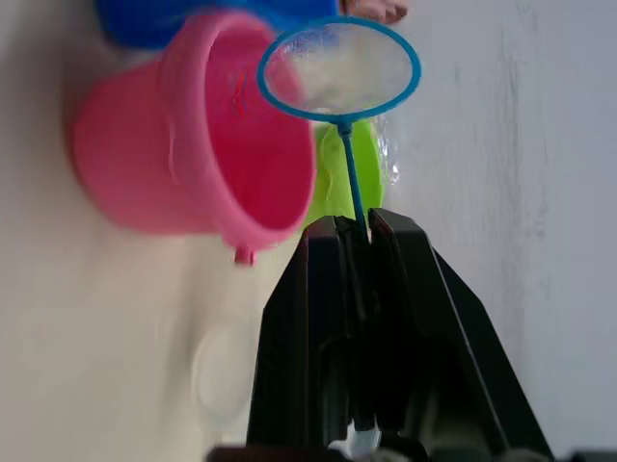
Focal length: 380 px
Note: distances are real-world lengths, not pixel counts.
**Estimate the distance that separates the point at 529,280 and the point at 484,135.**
29 cm.

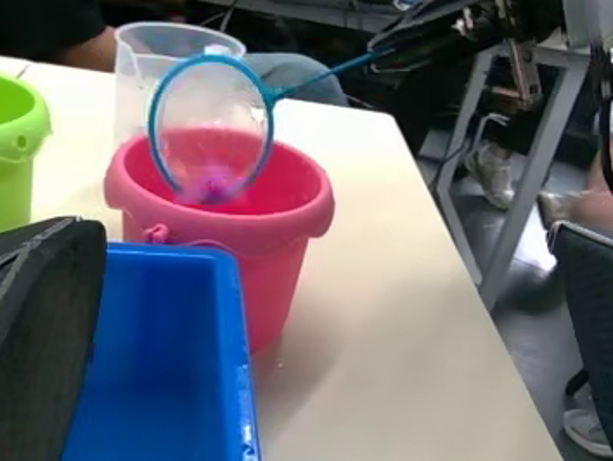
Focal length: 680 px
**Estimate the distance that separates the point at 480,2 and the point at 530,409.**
22 cm.

